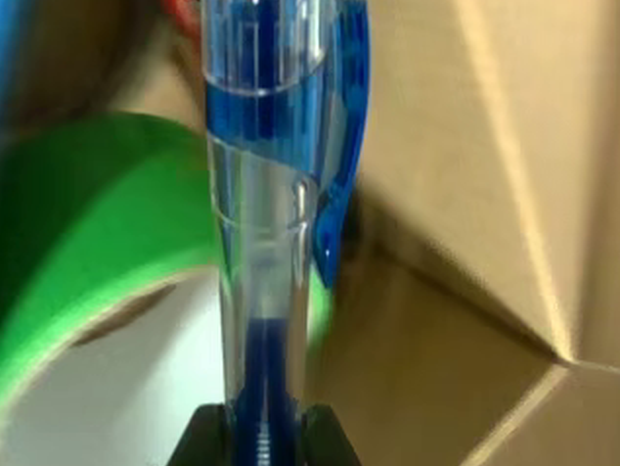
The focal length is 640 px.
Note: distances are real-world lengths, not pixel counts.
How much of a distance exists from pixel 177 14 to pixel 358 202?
7.3cm

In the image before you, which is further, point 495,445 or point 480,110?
point 495,445

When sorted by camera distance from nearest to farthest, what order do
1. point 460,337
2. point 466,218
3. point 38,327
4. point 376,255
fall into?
point 38,327 < point 466,218 < point 460,337 < point 376,255

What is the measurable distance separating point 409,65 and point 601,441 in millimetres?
425

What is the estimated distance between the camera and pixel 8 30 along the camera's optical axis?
85mm

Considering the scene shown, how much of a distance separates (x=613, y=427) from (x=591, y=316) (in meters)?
0.349

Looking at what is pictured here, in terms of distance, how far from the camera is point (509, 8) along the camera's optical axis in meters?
0.128

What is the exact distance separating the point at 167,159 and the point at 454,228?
2.82 inches

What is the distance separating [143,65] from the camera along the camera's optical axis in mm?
158

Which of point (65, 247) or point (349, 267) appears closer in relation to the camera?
point (65, 247)

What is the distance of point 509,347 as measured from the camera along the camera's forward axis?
16.6cm

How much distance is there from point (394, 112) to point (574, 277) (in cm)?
6.6

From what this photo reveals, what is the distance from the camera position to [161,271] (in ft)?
0.385

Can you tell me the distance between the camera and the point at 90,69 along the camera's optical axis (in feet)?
0.499

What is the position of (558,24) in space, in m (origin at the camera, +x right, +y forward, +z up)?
(0.062, 0.160, 0.052)

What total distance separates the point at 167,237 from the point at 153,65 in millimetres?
60

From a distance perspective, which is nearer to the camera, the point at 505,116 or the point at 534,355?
the point at 505,116

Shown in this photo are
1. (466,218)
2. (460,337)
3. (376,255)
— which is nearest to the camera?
(466,218)

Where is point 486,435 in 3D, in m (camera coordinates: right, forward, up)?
(0.042, 0.157, -0.049)

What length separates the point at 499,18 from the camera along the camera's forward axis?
0.123 metres

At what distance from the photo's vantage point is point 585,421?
1.427ft

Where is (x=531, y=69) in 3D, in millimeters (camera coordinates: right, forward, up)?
(48, 140, 36)

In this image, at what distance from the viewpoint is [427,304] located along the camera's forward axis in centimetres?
18.0
